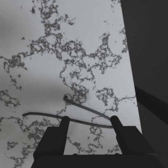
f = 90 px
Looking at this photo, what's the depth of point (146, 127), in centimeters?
Approximately 136.7cm
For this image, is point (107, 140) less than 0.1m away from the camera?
No
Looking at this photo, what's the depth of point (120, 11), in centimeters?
Approximately 16.3cm
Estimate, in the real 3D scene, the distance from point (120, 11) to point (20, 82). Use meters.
Approximately 0.246m
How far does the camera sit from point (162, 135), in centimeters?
Approximately 141.2cm
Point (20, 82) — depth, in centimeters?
Approximately 19.9cm
